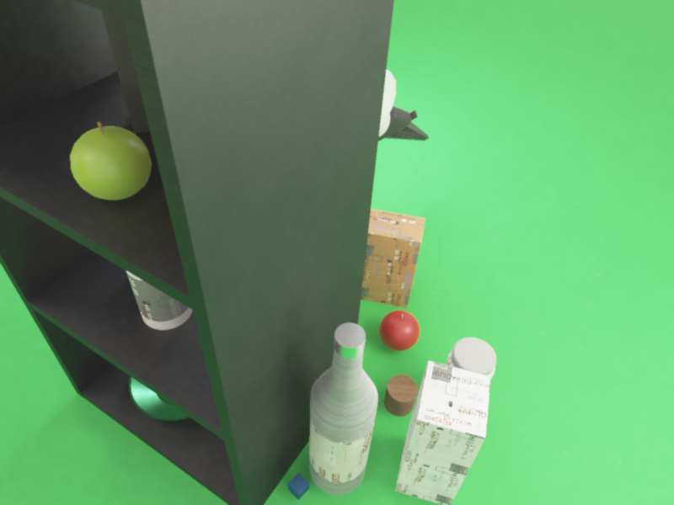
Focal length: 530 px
Input: Figure out whether the cylinder at x=400, y=395 or the box at x=444, y=433 is nearer the camera.
Output: The box.
Input: depth from camera for the spot at pixel x=180, y=159
Output: 28.5 centimeters.
Input: Find the difference in distance from the camera, the spot at pixel x=99, y=388 versus the spot at pixel x=77, y=330.
Output: 17.9 centimeters.
Input: Is the spot at pixel x=282, y=475 more than 100 centimeters from where the picture was taken? True or false?
Output: False.
Input: Compare the depth of the block at x=298, y=486 and the spot at pixel x=358, y=211. Which is farther?
Output: The block at x=298, y=486.
